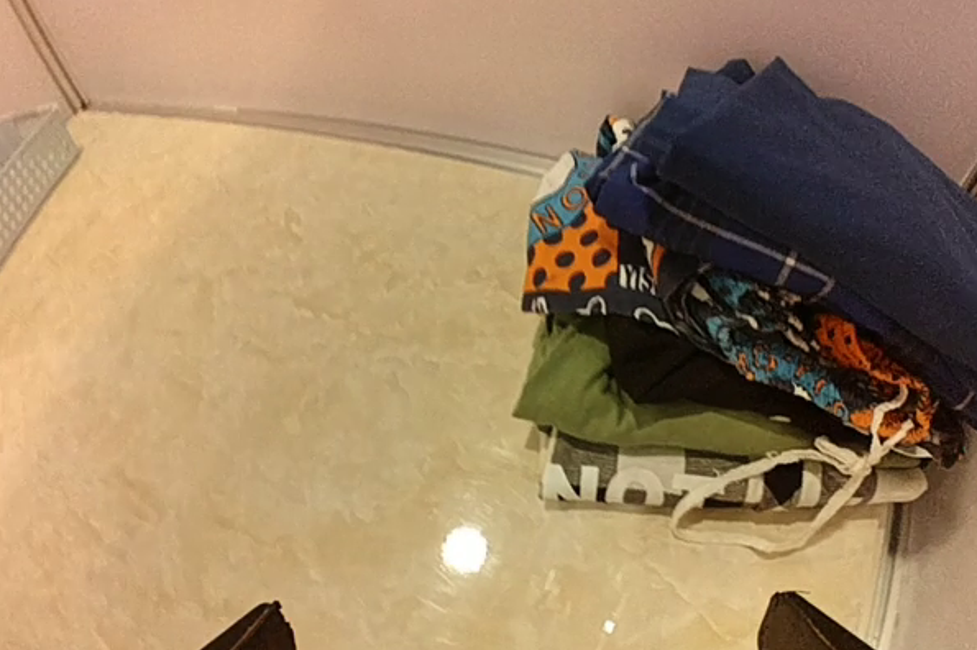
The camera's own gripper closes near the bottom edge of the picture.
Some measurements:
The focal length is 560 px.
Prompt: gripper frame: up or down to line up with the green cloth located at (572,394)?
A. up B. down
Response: B

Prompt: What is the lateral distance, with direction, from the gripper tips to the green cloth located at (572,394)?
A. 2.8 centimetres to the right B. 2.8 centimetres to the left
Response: A

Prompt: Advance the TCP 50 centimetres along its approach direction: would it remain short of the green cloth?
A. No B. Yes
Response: A

